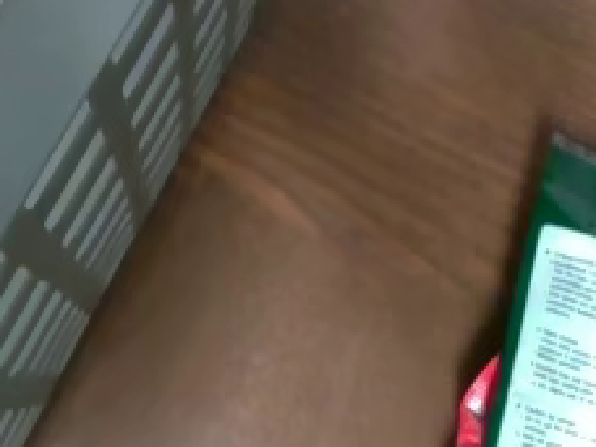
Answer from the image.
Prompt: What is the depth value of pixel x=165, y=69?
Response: about 0.253 m

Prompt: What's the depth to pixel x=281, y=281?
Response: about 0.389 m

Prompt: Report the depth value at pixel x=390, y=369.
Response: about 0.381 m

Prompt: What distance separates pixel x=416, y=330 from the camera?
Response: about 0.386 m

